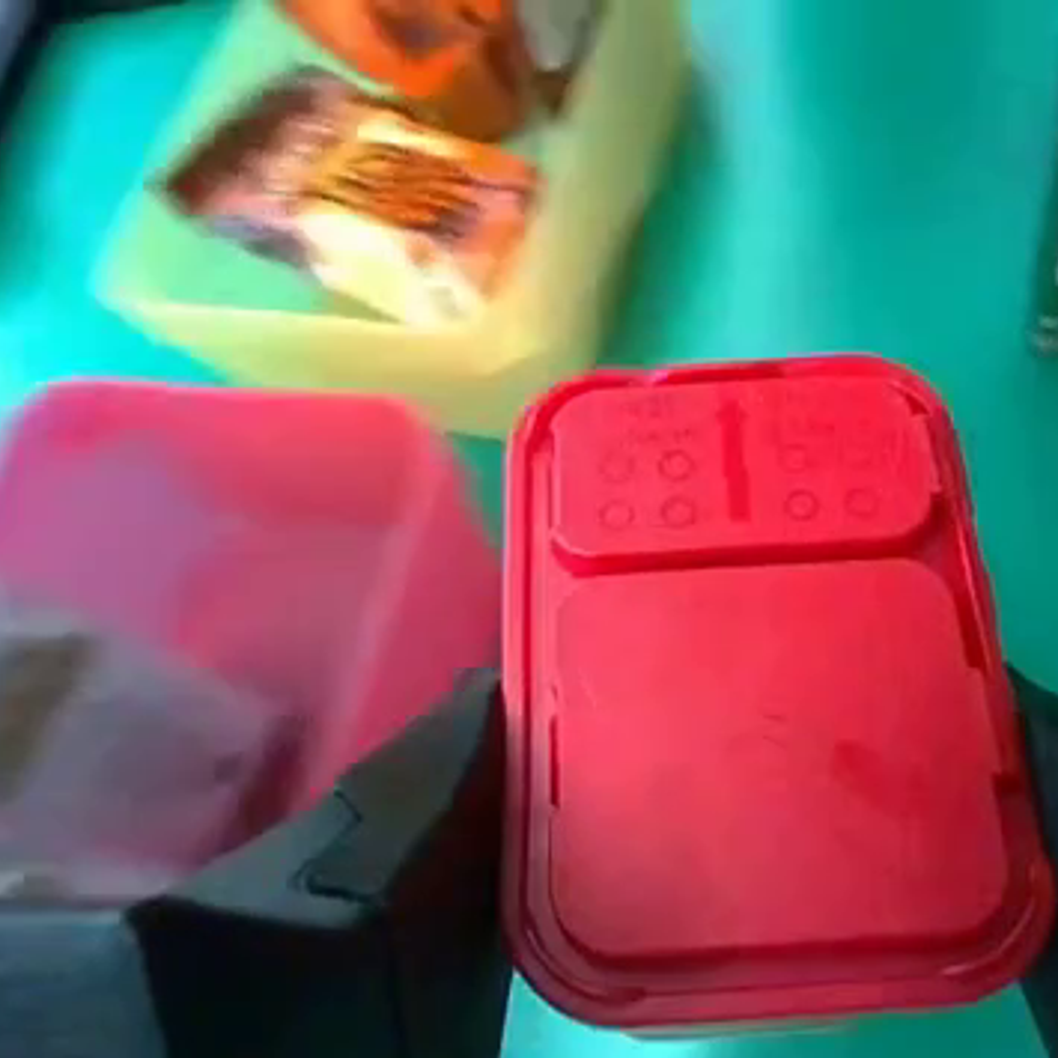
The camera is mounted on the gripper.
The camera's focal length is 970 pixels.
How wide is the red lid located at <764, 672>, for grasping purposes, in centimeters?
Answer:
I'd estimate 4.5 centimeters.
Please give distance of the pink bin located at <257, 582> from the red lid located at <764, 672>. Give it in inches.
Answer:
About 9.5 inches apart.
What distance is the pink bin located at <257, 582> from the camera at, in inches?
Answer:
It's about 11.5 inches away.
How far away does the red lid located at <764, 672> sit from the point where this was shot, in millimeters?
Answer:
Approximately 86 millimeters.
